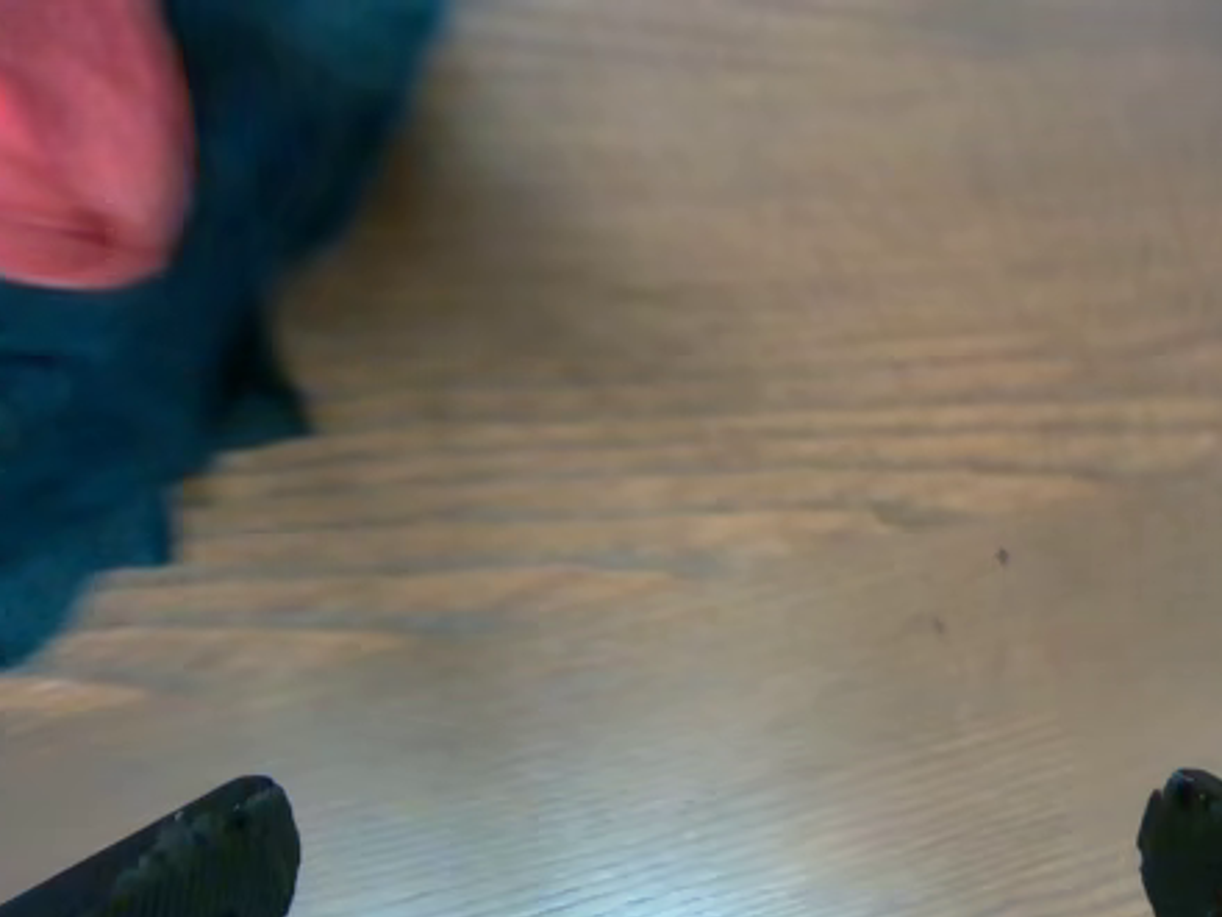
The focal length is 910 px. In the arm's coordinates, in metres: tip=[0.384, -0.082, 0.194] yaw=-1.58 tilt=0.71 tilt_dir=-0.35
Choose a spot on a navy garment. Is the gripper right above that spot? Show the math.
Navy garment: pixel (29, 401)
Going straight down, the gripper lands at: (538, 732)
Offset right in the picture ~ -0.116 m
Offset up in the picture ~ 0.070 m
Picture right, in the arm's axes = (cos(yaw), sin(yaw)) = (cos(-1.58), sin(-1.58)) = (-0.009, -1.000)
Picture up, in the arm's axes = (-sin(yaw), cos(yaw)) = (1.000, -0.009)
Move = offset right * picture right + offset up * picture up = -0.116 * (-0.009, -1.000) + 0.070 * (1.000, -0.009) = (0.071, 0.115) m
Goal = tip + move = (0.384, -0.082) + (0.071, 0.115) = (0.455, 0.033) m
Length of the move = sqrt(0.071**2 + 0.115**2) = 0.135 m
Lined up (within 0.02 m)? 0.135 >= 0.02, so no
